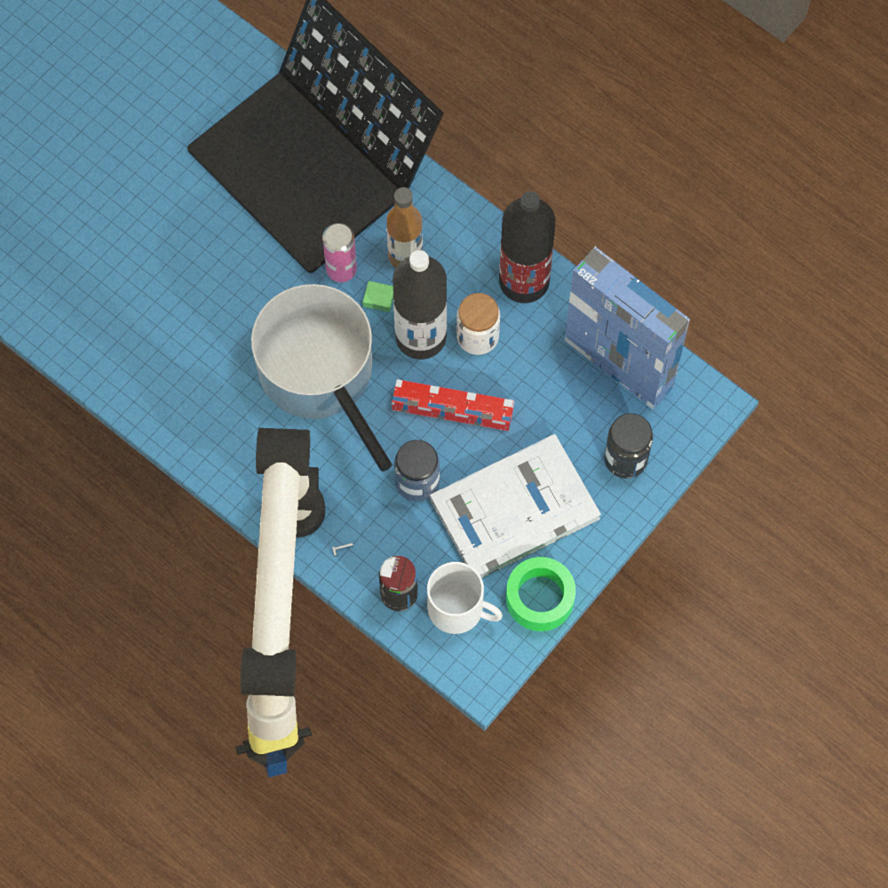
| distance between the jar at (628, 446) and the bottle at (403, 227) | 0.5 metres |
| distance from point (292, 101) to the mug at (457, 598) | 1.0 metres |
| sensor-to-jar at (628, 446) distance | 3.9 metres |
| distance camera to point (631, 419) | 3.9 metres |
